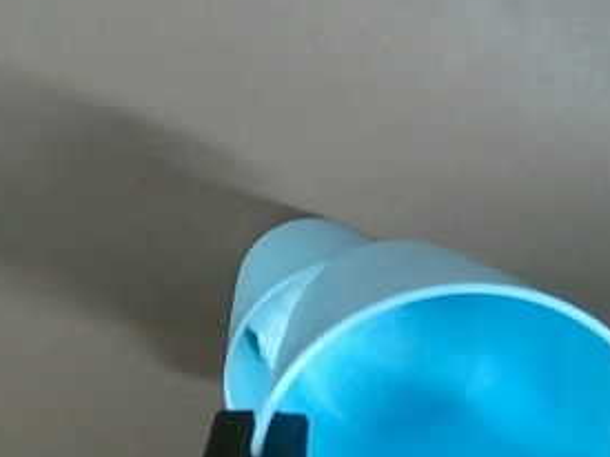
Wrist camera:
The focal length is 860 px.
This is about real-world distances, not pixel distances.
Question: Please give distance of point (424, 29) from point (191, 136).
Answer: I get 97 mm.

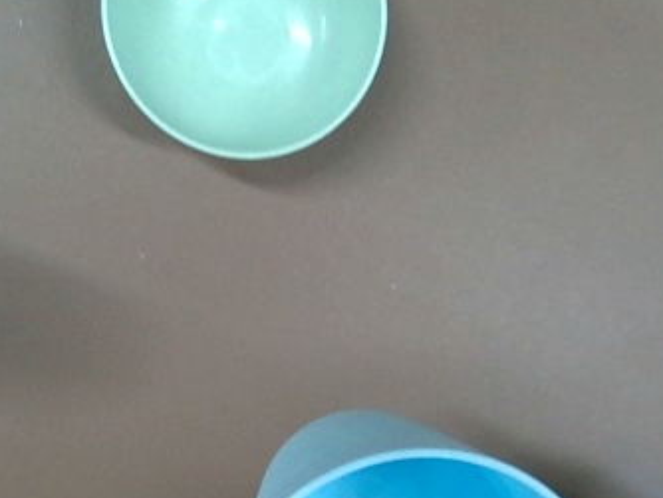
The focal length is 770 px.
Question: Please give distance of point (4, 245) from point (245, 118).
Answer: I get 148 mm.

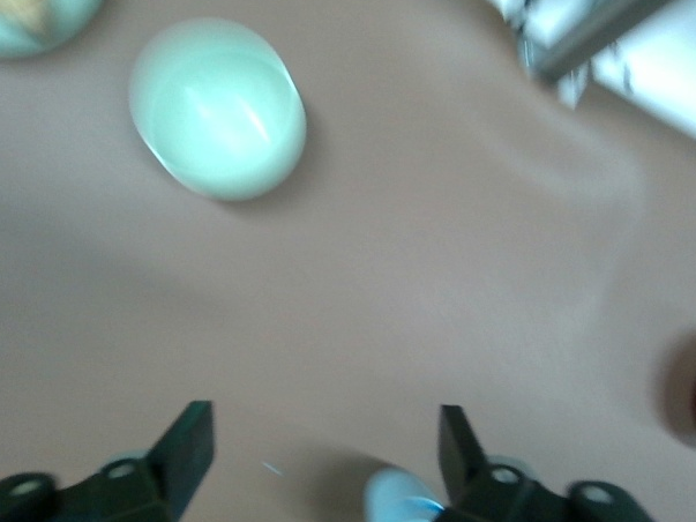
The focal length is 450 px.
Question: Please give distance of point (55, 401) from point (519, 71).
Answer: I get 568 mm.

